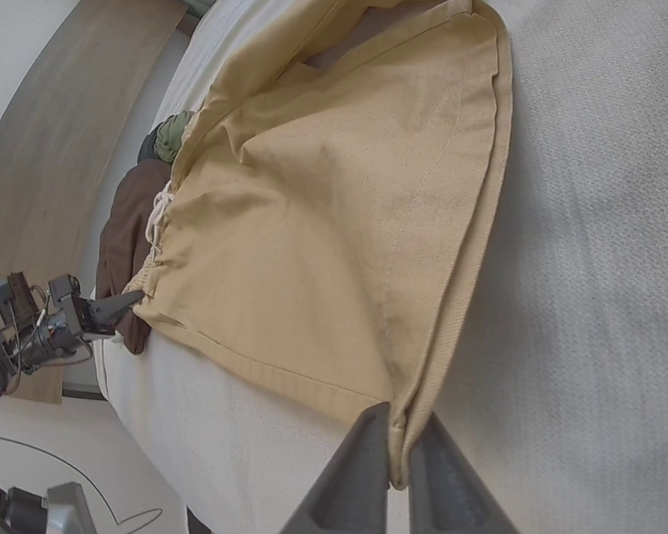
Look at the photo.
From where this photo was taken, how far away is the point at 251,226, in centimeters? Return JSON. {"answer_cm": 25.1}
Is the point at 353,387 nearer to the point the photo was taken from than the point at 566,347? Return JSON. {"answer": false}
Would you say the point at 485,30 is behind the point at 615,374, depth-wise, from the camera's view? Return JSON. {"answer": true}
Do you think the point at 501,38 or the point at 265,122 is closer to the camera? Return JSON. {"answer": "point at 501,38"}
